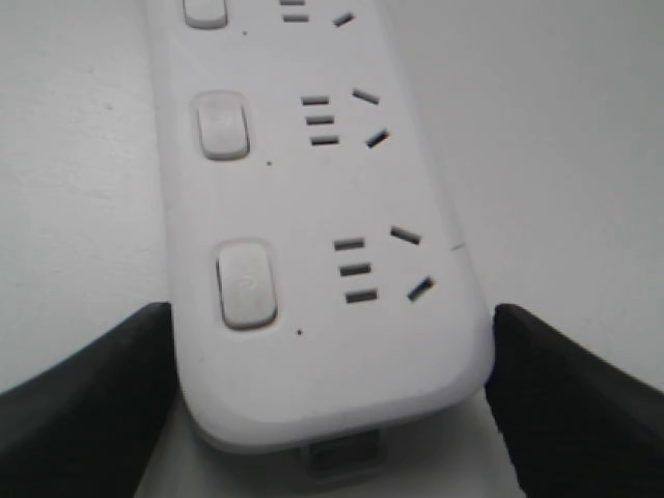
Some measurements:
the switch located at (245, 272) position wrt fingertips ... 2.0cm left, then 2.4cm up, then 0.1cm back.
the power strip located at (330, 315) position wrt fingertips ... 0.2cm left, then 1.5cm up, then 0.5cm back.
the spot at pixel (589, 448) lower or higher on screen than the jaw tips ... Lower.
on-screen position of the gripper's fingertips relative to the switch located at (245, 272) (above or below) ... Below.
